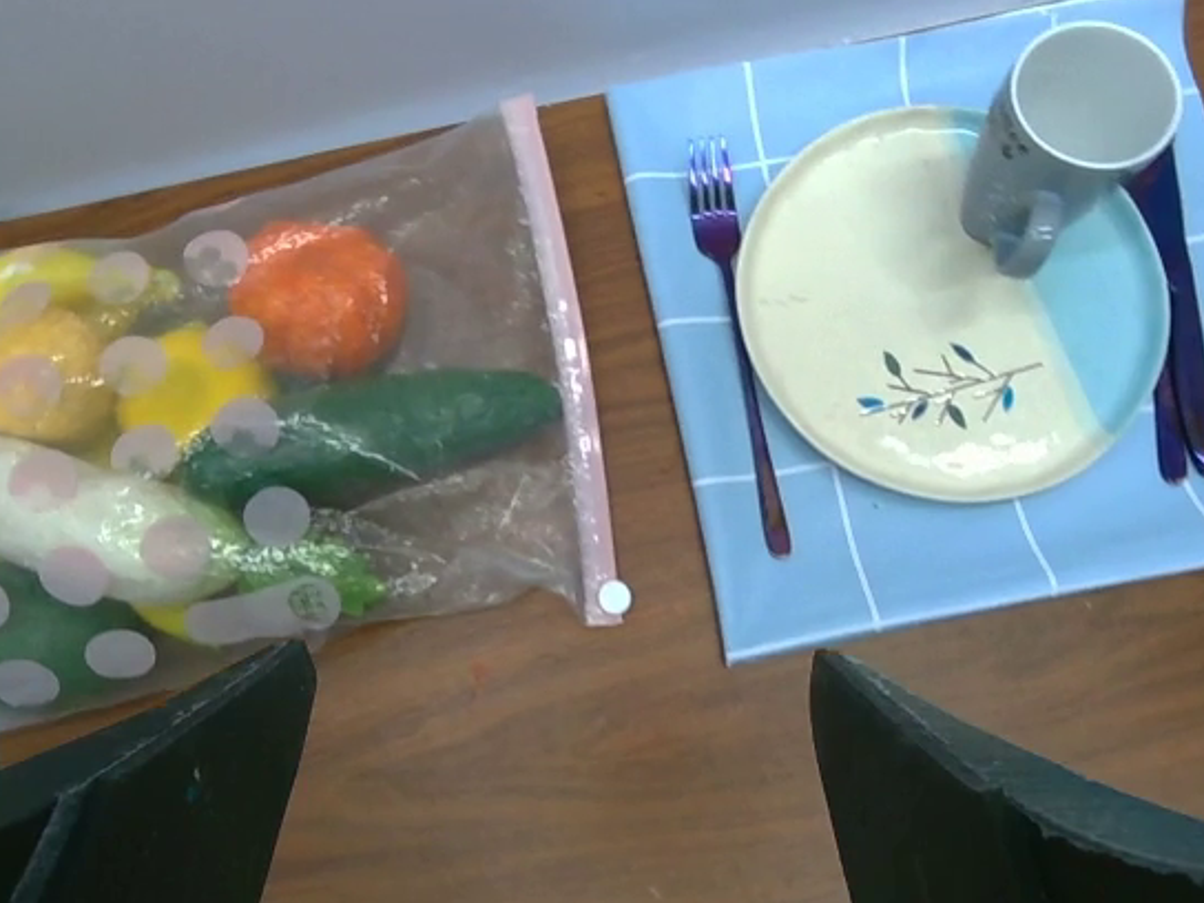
In the real world, how wide is the grey cup at pixel (x=1085, y=109)?
(a) 34mm
(b) 19mm
(c) 10mm
(d) 62mm

d

Which one is closer up, the bag at pixel (x=293, y=412) or the blue placemat at pixel (x=884, y=558)?
(a) the blue placemat
(b) the bag

b

For this image, determine the depth of the grey cup at pixel (x=1085, y=109).
(a) 227mm
(b) 359mm
(c) 568mm
(d) 898mm

b

